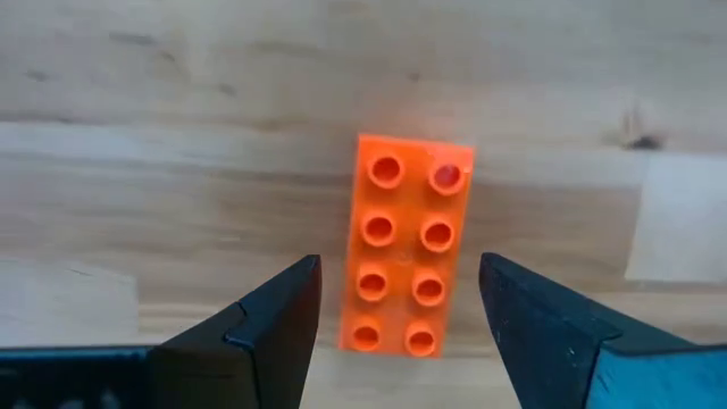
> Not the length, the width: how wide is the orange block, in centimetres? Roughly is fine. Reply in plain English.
The estimated width of the orange block is 3cm.
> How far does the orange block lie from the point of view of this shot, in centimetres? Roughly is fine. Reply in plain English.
The distance from the camera to the orange block comes out to 10cm.
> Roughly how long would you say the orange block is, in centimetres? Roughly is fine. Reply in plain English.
The object referred to as the orange block is roughly 6cm long.
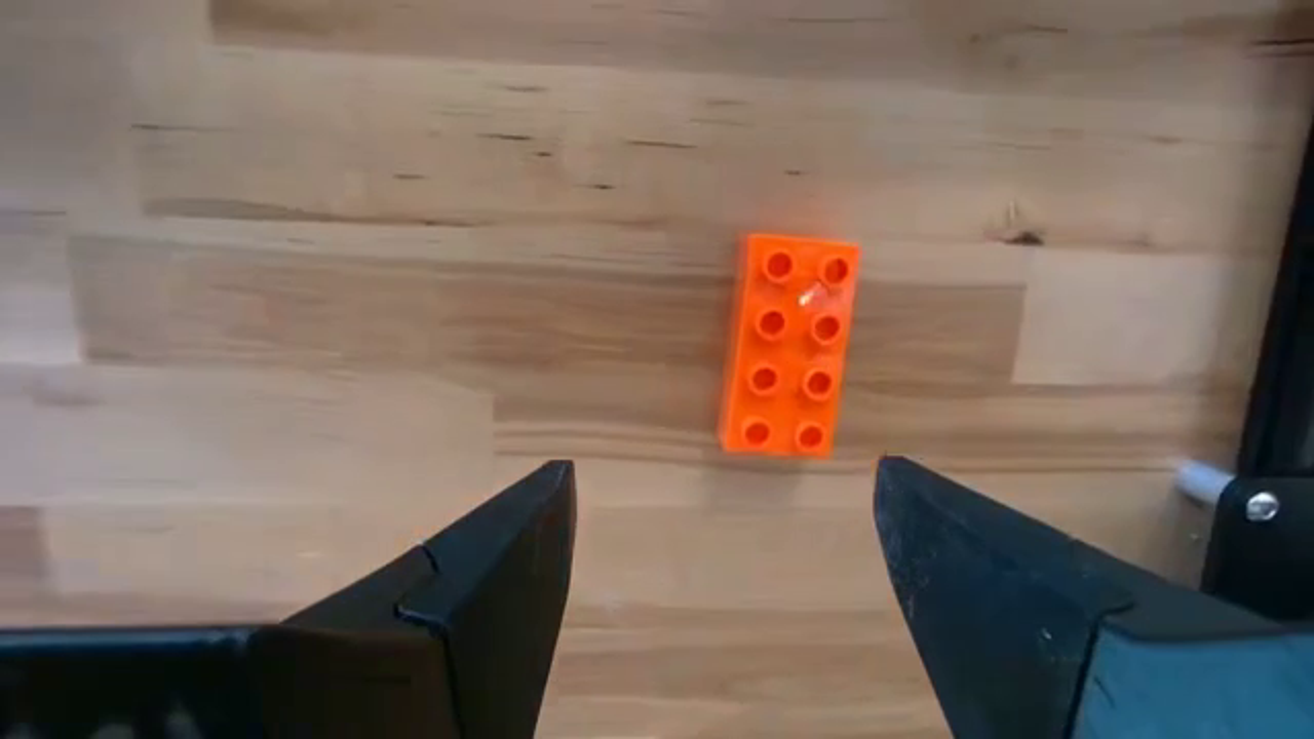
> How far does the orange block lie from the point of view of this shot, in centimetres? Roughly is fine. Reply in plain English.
The distance from the camera to the orange block comes out to 19cm.
